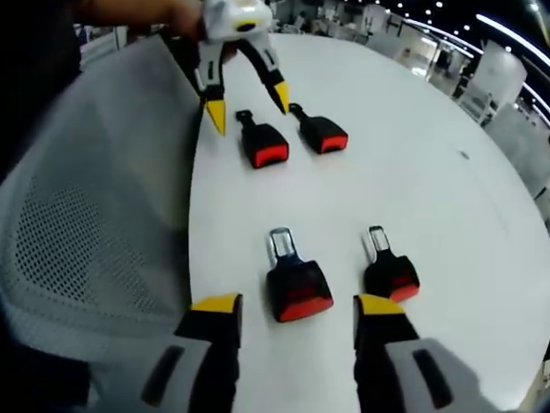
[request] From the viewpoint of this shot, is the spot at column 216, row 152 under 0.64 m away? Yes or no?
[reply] yes
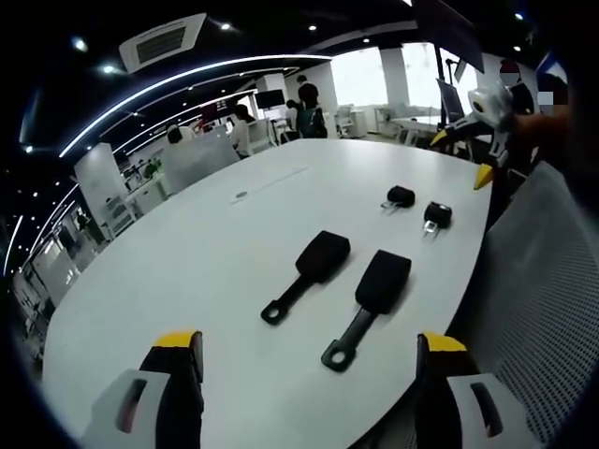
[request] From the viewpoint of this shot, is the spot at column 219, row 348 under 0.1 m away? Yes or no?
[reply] no
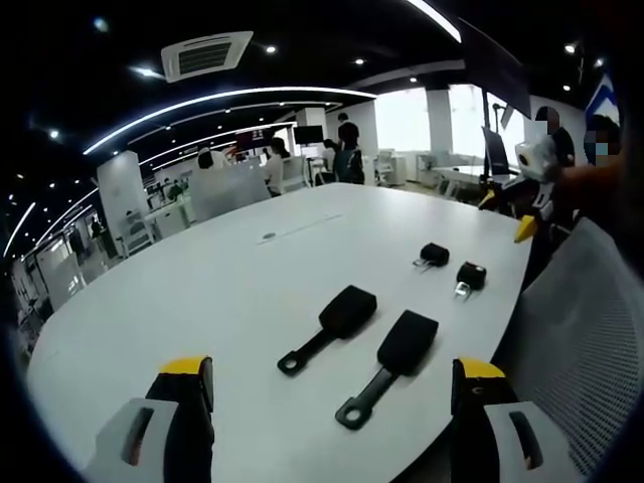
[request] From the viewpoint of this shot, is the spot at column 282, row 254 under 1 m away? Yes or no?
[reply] yes
